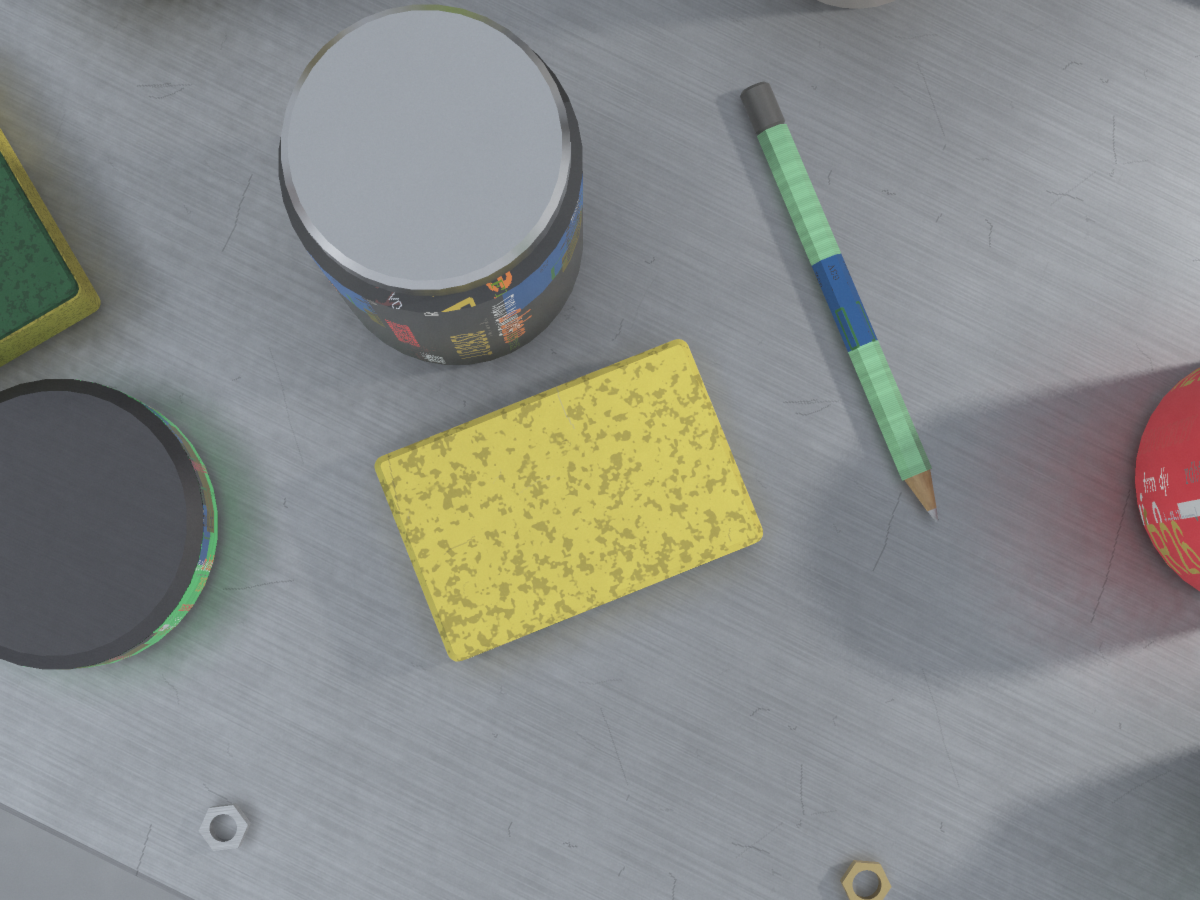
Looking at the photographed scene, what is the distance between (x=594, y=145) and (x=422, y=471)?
119 millimetres

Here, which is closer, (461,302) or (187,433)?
(461,302)

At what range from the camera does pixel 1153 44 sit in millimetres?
697

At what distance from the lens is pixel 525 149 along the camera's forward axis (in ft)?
1.80

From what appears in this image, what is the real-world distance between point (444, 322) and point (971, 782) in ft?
0.74

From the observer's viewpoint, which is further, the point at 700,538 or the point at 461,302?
the point at 700,538

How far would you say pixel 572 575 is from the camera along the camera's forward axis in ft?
2.14

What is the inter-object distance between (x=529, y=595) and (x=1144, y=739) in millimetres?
194

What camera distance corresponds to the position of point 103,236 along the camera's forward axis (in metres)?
0.69

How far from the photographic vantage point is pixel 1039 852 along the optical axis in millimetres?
678

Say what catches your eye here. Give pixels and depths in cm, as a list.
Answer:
- pencil (840,292): 68.1 cm
- sponge (568,500): 65.5 cm

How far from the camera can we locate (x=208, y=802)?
0.68 meters

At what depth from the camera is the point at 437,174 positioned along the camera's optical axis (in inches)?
21.53

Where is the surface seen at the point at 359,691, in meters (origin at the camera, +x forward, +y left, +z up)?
(0.680, 0.073, -0.073)

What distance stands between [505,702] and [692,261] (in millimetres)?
147

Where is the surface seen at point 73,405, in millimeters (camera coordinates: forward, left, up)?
(651, 153, 13)

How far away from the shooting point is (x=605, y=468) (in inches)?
25.80

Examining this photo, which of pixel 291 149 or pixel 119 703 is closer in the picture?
pixel 291 149
